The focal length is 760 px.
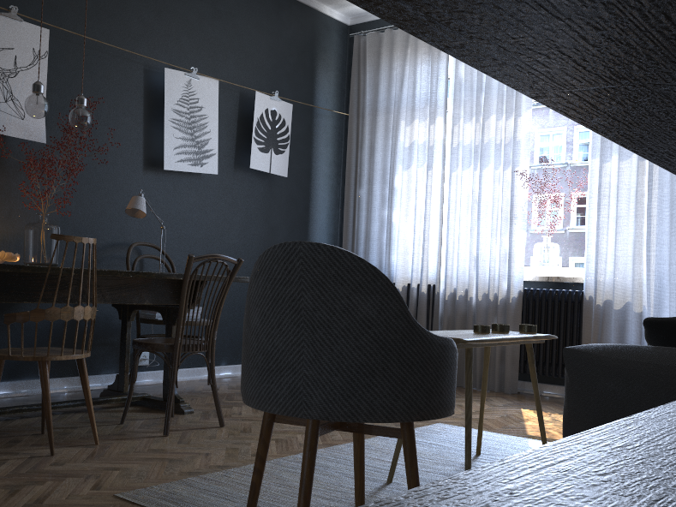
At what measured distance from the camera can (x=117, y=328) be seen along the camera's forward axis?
15.8 ft

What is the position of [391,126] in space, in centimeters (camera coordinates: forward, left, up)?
(610, -43, 102)

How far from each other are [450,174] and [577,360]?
13.3 feet

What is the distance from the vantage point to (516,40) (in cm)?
33

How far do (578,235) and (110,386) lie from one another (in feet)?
11.0

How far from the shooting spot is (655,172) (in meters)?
4.71

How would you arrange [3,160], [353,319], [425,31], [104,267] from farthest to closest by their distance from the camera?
[104,267] > [3,160] > [353,319] > [425,31]

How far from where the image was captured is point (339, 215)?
6551 millimetres

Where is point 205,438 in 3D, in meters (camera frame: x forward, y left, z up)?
(3.34, 0.59, -0.82)

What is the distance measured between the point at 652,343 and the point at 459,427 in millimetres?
2176

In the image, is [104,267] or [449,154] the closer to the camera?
[104,267]

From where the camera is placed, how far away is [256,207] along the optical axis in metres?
5.77

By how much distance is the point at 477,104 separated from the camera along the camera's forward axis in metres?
5.53

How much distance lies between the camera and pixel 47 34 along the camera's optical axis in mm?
4334

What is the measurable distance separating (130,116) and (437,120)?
90.1 inches

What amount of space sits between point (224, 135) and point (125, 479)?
3.32 metres

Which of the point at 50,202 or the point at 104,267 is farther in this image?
the point at 104,267

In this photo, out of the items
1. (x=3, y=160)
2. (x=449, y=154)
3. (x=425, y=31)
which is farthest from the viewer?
(x=449, y=154)

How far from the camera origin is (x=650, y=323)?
5.79 ft

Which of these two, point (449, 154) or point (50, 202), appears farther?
point (449, 154)

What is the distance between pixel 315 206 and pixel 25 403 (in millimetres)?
2965

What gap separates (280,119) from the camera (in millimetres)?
5806

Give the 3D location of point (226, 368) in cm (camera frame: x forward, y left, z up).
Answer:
(550, 81, -84)
